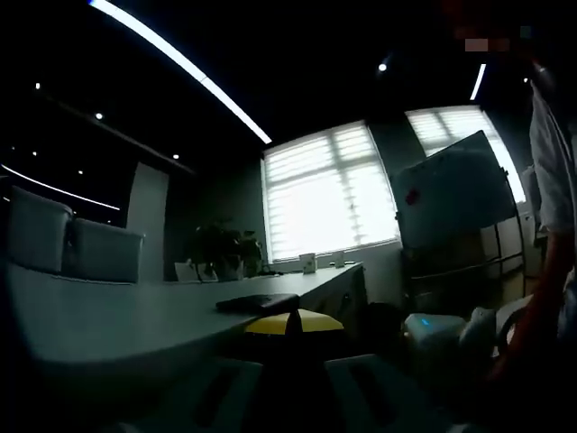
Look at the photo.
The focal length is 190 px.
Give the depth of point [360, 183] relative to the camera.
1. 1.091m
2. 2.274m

2

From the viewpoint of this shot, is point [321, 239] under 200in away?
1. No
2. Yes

2

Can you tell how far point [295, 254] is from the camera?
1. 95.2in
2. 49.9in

1

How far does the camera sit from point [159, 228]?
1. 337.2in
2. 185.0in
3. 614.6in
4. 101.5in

4

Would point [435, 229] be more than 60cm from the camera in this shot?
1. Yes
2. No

1

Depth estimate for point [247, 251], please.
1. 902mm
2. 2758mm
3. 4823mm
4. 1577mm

1

